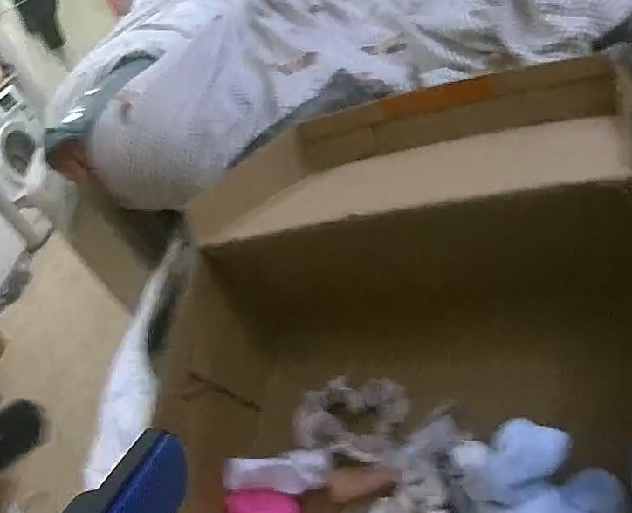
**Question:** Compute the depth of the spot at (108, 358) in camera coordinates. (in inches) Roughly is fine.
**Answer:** 63

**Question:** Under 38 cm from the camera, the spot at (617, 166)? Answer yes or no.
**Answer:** yes

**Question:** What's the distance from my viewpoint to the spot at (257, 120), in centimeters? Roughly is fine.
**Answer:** 62

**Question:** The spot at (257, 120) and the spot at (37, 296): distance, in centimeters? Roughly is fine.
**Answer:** 210

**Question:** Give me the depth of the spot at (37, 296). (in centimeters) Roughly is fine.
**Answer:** 228

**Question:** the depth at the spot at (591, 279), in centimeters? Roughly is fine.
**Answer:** 30

